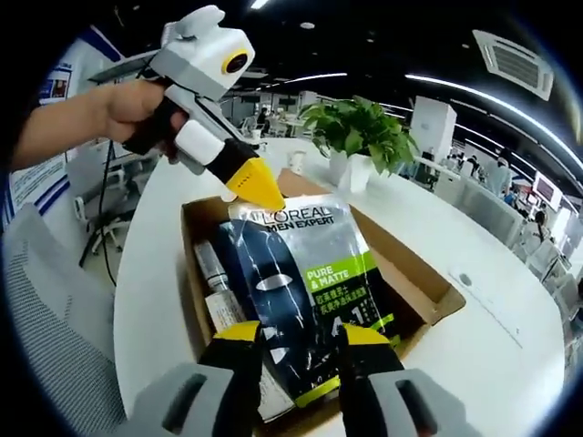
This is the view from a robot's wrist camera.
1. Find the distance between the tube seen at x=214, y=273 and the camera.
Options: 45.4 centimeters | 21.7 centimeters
21.7 centimeters
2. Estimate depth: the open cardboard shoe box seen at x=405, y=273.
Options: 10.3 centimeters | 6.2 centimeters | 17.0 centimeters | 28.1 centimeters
28.1 centimeters
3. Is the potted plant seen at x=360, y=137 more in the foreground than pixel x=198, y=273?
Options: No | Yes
No
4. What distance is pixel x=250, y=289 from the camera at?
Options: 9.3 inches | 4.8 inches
4.8 inches
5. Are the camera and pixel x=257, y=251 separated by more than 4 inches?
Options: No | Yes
Yes
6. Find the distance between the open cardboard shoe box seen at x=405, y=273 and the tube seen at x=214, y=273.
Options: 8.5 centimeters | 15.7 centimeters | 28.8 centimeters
28.8 centimeters
